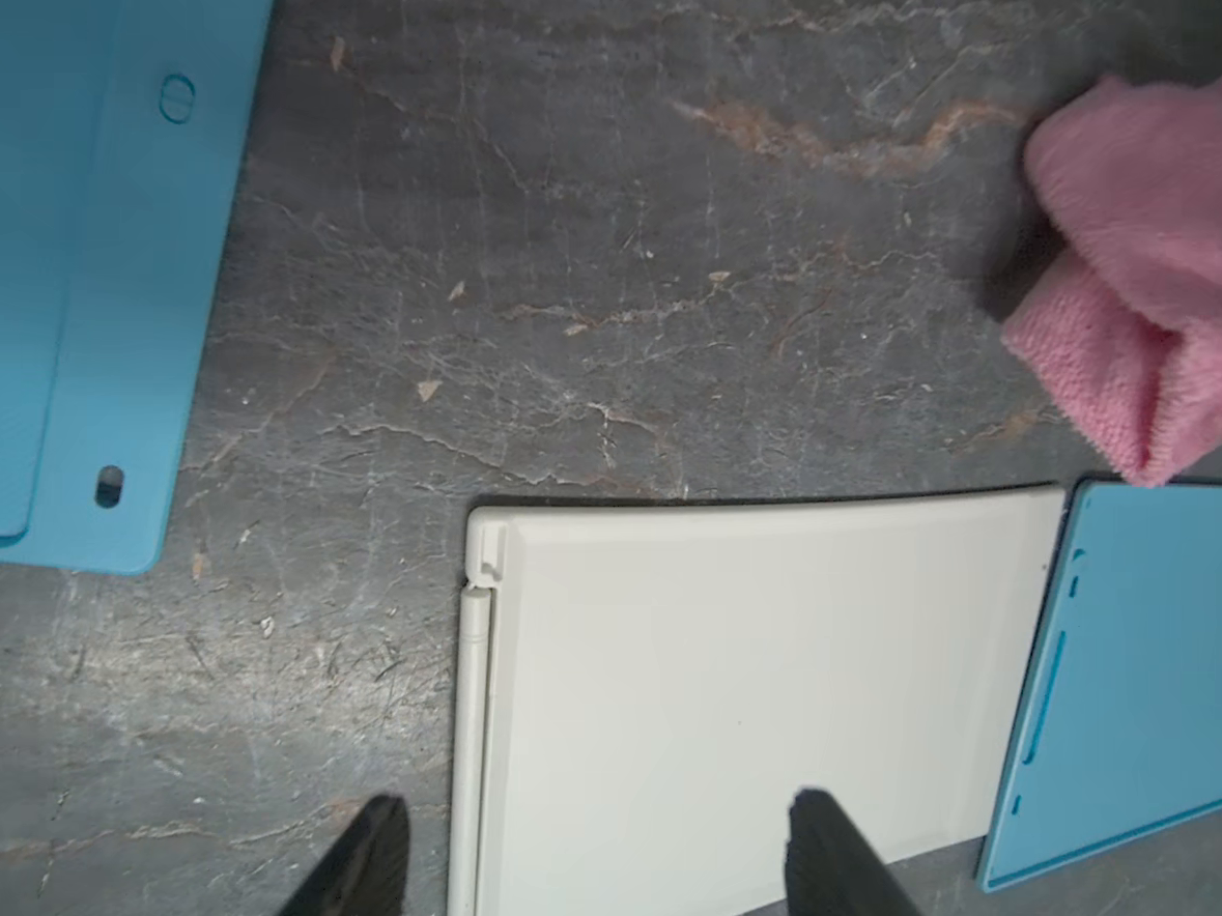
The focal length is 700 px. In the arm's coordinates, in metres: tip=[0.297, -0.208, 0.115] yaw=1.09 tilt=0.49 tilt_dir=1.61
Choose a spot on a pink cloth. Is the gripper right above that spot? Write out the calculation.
Pink cloth: pixel (1140, 327)
Spot straight below the gripper: (427, 565)
Offset right in the picture: about 0.209 m
Offset up in the picture: about 0.056 m
Picture right, in the arm's axes = (cos(yaw), sin(yaw)) = (cos(1.09), sin(1.09)) = (0.462, 0.887)
Picture up, in the arm's axes = (-sin(yaw), cos(yaw)) = (-0.887, 0.462)
Move = offset right * picture right + offset up * picture up = 0.209 * (0.462, 0.887) + 0.056 * (-0.887, 0.462) = (0.047, 0.211) m
Goal = tip + move = (0.297, -0.208) + (0.047, 0.211) = (0.344, 0.003) m
Distance to move = sqrt(0.047^2 + 0.211^2) = 0.216 m
Lined up (within 0.02 m)? 0.216 >= 0.02, so no
